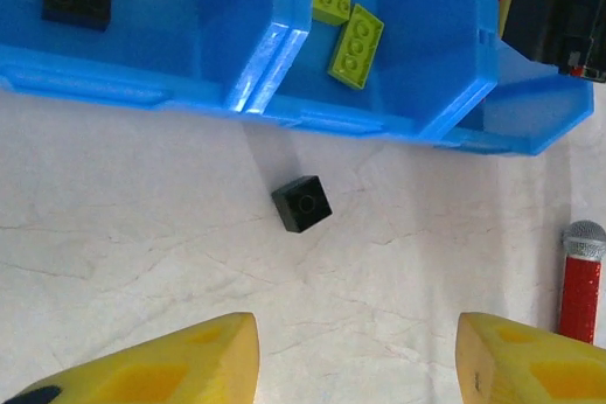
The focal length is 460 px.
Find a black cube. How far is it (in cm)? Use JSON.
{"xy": [301, 202], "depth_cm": 32.8}
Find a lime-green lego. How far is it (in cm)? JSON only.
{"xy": [355, 50], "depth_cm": 37.7}
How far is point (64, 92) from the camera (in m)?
0.24
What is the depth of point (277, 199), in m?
0.33
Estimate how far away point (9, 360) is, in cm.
24.1
